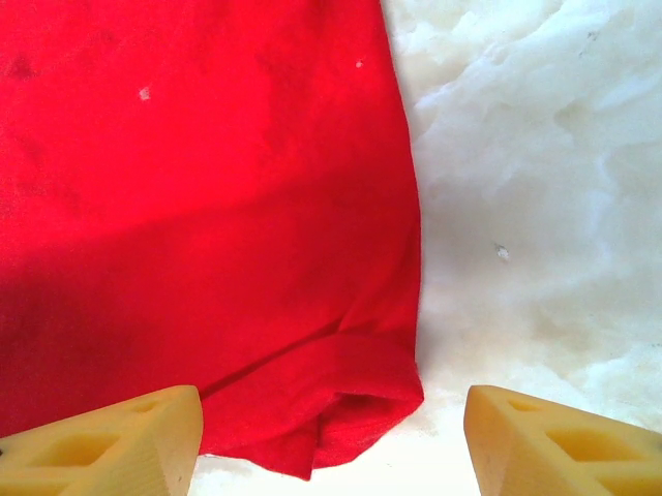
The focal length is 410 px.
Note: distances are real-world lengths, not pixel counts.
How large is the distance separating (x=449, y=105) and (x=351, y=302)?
92mm

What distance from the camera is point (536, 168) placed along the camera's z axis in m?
0.157

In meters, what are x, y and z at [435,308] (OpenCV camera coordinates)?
(0.042, 0.023, 0.165)

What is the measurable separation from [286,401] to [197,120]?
140mm

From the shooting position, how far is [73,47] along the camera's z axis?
0.228 metres

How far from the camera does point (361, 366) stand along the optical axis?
0.530 feet

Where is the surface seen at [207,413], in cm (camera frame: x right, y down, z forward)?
(-5.7, 7.4, 18.5)

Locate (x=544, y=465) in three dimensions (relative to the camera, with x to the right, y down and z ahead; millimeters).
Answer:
(33, 33, 62)

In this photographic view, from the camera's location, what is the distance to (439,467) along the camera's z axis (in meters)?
0.160

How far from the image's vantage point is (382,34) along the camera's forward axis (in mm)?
178

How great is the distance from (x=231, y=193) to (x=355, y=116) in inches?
2.66

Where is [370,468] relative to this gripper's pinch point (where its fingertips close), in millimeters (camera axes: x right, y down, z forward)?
(16, 55, 75)

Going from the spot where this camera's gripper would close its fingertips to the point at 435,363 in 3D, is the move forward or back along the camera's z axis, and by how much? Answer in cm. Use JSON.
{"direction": "forward", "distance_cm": 7.0}

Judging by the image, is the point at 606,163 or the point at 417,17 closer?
the point at 606,163

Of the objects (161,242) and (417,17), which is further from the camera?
(161,242)

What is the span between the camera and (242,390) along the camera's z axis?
0.596 ft

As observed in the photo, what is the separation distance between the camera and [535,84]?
6.25 inches

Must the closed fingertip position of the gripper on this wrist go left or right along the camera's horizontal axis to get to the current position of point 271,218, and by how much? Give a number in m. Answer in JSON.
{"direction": "left", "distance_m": 0.028}

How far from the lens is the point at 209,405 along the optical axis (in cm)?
18.6

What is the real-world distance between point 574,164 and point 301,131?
0.112 metres

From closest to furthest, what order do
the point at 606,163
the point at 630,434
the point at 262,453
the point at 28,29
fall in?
the point at 630,434
the point at 606,163
the point at 262,453
the point at 28,29

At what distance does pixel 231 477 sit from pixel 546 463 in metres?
0.166

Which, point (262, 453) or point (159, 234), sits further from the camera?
point (159, 234)

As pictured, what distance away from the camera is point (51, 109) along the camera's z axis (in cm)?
23.0

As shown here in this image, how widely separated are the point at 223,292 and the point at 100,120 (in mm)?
121

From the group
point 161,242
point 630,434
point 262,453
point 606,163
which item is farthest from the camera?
point 161,242

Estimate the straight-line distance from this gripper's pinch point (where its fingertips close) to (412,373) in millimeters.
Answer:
73
